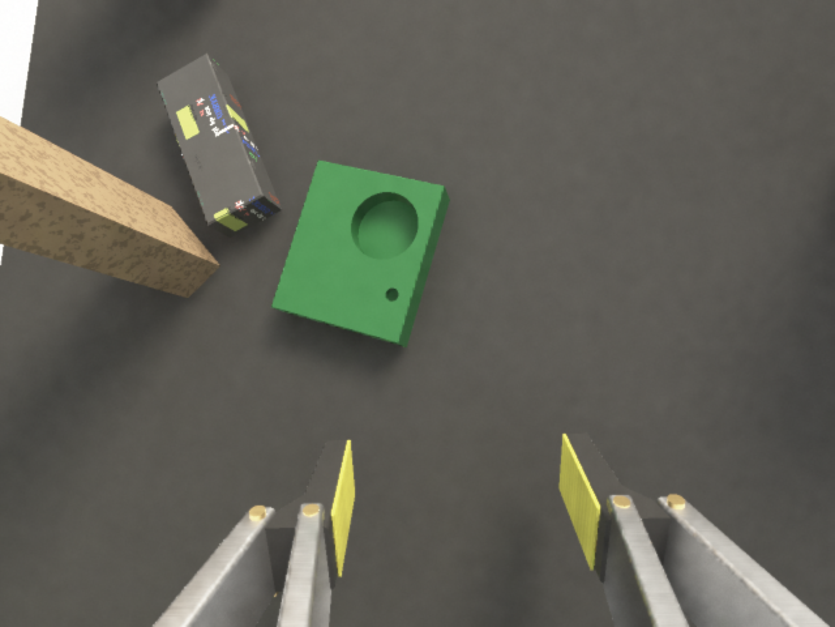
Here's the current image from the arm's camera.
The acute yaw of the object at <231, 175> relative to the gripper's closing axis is 68 degrees.
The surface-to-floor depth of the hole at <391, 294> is 0.4cm.
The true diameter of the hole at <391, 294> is 0.6cm.
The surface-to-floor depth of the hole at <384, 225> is 1.1cm.
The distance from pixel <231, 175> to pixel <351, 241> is 6.9cm.
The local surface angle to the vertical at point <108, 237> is 0 degrees.
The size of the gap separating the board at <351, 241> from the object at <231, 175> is 1.9cm.
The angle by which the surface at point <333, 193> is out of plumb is 90 degrees.
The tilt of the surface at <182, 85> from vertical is 90 degrees.
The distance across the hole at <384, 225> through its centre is 3.1cm.
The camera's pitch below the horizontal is 75 degrees.
